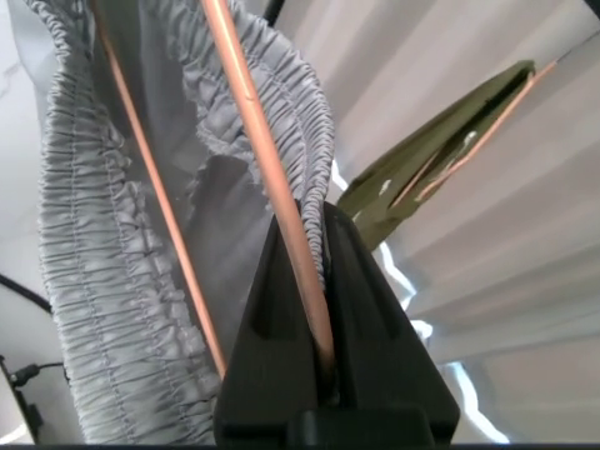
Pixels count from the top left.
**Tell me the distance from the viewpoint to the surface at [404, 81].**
50.2 inches.

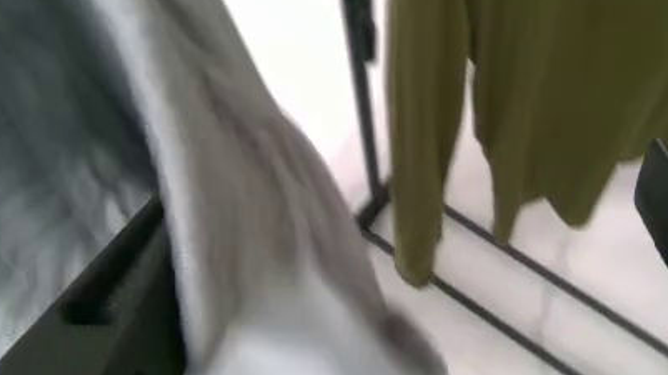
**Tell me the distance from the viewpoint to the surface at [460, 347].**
40.7 inches.

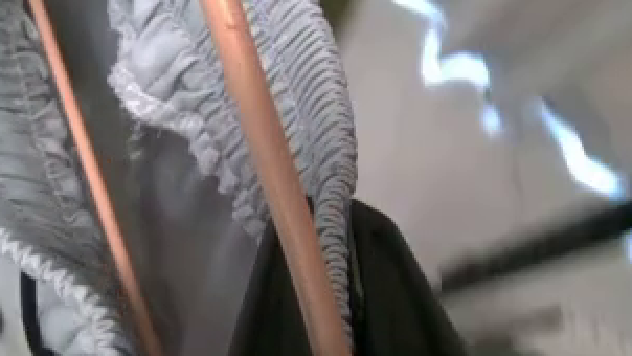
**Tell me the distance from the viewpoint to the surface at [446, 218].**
54.3 inches.

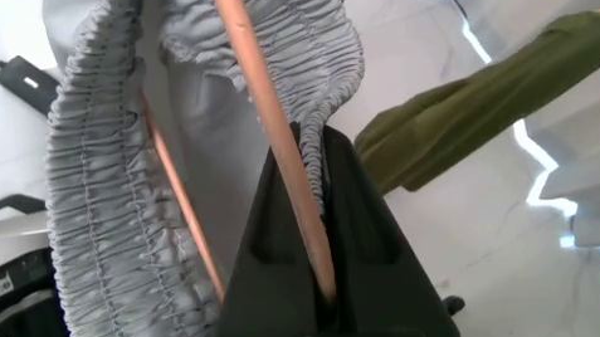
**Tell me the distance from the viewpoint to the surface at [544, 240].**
51.1 inches.

